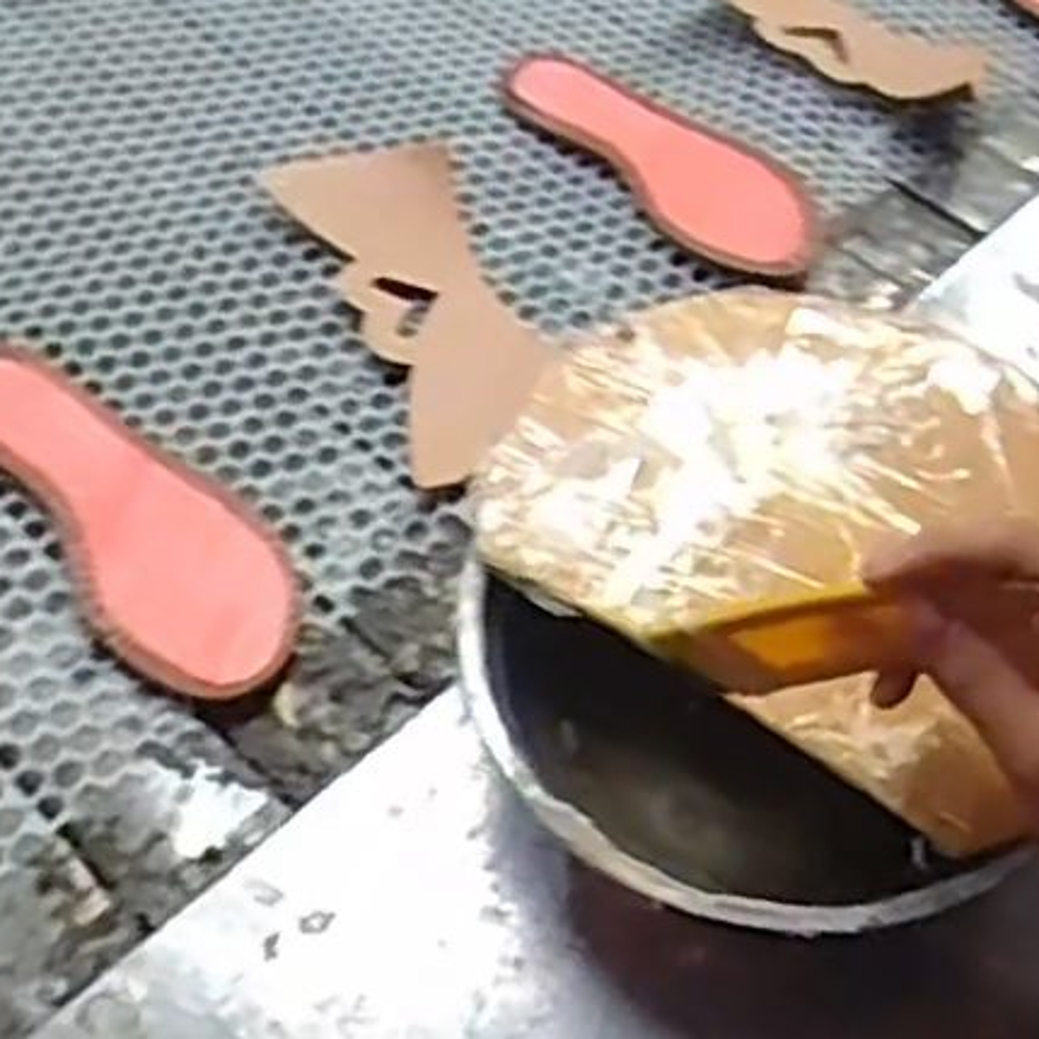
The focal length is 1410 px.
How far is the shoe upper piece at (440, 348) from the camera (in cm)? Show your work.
Opposite edges: (299, 159), (462, 483)
Actual size ≈ 18.0 cm
Size in pixels = √((462 − 299)² + (483 − 159)²) = 363 px
Depth = focal length × actual size ÷ size in pixels = 1410 × 18.0 ÷ 363 = 69.9 cm
